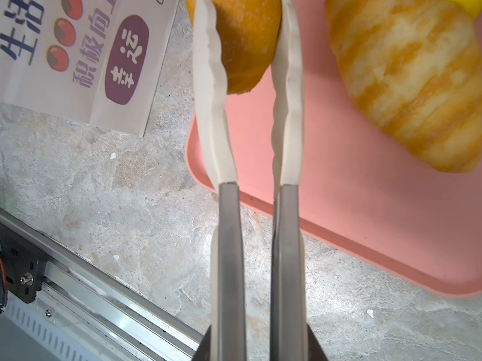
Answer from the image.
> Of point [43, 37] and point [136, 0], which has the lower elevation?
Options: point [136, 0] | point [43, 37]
point [136, 0]
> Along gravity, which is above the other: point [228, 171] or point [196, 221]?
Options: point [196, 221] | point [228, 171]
point [228, 171]
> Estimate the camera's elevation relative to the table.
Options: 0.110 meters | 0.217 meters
0.217 meters
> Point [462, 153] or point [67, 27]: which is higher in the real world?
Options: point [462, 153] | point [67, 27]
point [67, 27]
